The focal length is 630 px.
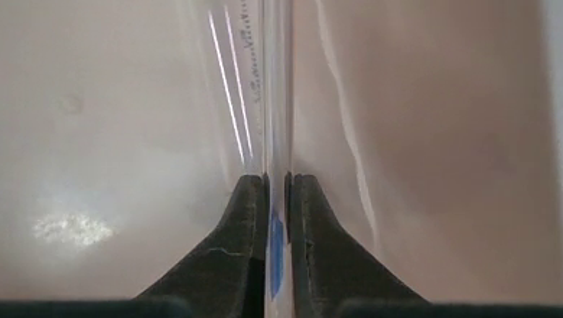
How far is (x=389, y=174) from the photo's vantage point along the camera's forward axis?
0.224 metres

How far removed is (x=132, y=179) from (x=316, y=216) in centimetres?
15.1

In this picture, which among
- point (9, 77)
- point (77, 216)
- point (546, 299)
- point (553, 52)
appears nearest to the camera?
point (553, 52)

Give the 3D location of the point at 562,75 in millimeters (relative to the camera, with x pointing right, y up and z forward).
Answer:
(54, 16, 120)

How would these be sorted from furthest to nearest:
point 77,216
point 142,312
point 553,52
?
point 77,216 → point 553,52 → point 142,312

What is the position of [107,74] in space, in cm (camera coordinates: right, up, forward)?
(-6.4, 3.1, 23.0)

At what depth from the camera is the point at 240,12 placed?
0.776 feet

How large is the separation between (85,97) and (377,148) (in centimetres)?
10.8

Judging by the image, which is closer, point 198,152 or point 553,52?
point 553,52

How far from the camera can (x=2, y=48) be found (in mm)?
215

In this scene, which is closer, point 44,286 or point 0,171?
point 0,171

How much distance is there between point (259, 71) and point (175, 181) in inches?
2.19

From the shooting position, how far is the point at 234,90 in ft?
0.811

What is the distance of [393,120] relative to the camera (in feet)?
0.694

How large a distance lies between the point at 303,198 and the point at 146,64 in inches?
5.20

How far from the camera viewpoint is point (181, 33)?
0.233 m

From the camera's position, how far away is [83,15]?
220 millimetres

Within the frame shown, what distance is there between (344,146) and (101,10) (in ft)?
0.331

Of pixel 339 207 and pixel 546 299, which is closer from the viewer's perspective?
pixel 546 299

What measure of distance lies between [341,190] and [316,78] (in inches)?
1.78

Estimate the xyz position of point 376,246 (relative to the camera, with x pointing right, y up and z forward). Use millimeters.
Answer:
(37, -34, 248)

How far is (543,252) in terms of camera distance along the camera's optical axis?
5.92 inches

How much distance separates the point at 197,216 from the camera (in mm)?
263
